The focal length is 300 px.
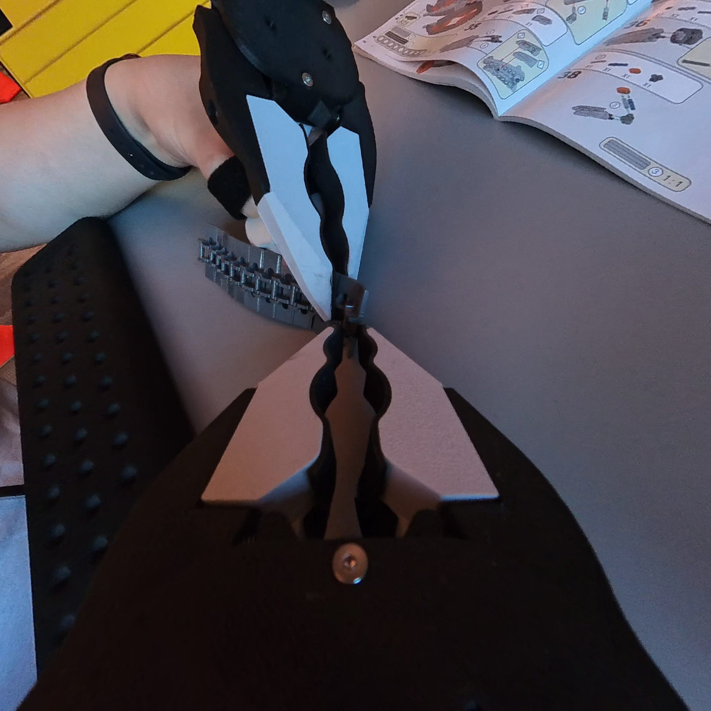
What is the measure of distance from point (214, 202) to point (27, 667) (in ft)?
1.06

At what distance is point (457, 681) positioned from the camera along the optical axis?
0.127ft

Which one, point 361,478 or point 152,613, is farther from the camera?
point 361,478

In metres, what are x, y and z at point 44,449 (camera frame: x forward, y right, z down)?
(0.175, -0.183, 0.055)

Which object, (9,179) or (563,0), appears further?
(9,179)

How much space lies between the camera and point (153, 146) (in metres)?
0.21

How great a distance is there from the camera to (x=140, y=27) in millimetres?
281

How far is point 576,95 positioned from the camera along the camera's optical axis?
0.584 ft

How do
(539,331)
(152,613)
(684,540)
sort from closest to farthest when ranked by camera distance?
1. (152,613)
2. (684,540)
3. (539,331)

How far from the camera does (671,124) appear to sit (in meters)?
0.16

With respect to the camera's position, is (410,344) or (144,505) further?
(410,344)

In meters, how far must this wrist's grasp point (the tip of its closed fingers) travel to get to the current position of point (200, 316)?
0.12

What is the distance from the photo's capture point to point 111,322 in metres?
0.20

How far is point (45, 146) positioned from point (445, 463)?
345 millimetres

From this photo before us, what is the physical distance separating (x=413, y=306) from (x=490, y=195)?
8.5 cm

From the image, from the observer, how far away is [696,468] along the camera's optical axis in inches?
4.34

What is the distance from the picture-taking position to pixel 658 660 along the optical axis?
96 millimetres

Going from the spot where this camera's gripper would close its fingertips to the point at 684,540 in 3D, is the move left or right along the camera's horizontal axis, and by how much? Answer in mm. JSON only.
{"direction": "right", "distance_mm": 117}

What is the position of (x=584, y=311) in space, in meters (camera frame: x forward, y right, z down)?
(0.141, 0.108, -0.021)

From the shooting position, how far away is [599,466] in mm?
118

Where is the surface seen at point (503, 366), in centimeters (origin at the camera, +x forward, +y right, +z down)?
(14.2, 7.1, 0.5)

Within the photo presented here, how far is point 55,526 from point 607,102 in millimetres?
379

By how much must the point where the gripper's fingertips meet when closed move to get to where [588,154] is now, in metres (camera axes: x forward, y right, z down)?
(0.013, 0.131, -0.099)

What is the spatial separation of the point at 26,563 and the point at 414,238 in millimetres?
310

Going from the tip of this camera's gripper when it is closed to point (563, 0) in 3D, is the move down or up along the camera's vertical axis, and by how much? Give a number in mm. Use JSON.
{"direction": "up", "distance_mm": 213}

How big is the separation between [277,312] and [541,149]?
18.8 cm

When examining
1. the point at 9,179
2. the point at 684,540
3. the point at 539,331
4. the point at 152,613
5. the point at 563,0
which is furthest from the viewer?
the point at 9,179
